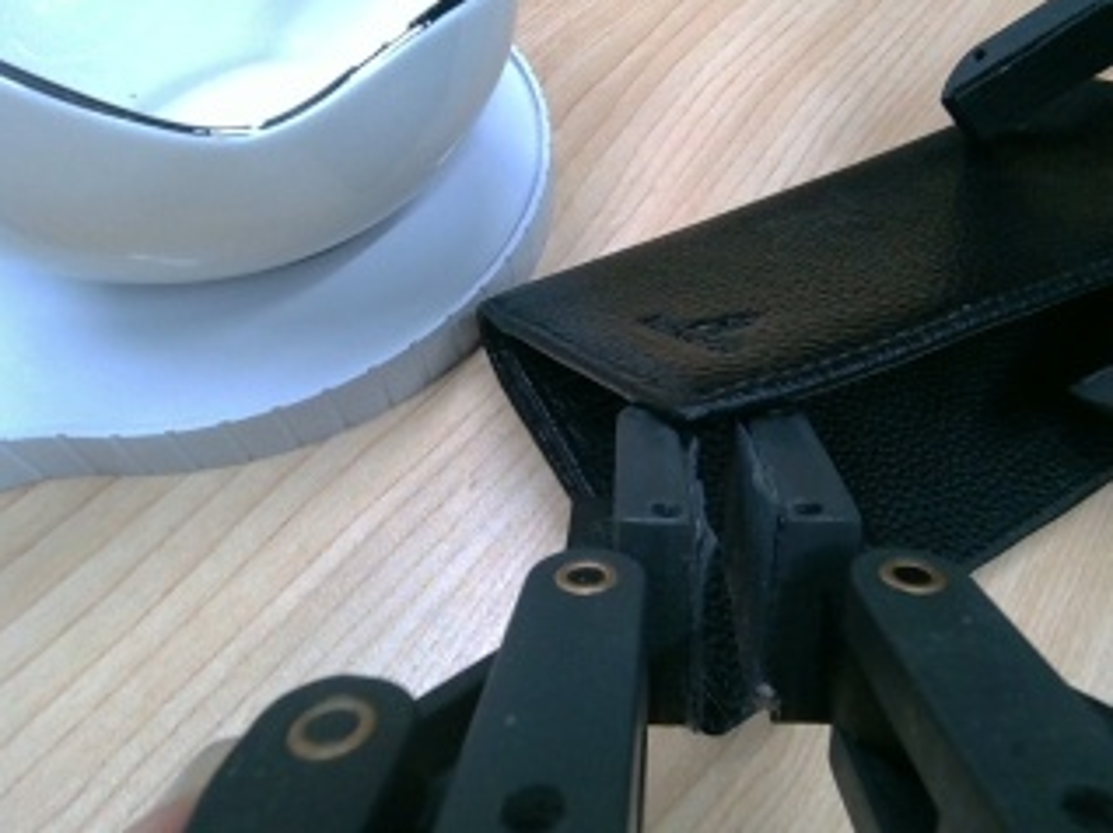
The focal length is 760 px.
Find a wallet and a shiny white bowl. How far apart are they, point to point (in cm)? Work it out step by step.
Wallet: pixel (901, 302), depth ≈ 11.1 cm
Shiny white bowl: pixel (145, 138), depth ≈ 10.6 cm
Offset across the image ≈ 11.0 cm
Depth offset = 11.1 − 10.6 = 0.5 cm
Straight-line distance = √(offset across the image² + depth offset²) = √(11.0² + 0.5²) = 11.0 cm
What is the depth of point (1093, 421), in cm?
17.1
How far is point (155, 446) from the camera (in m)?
0.149
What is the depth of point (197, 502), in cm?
15.4
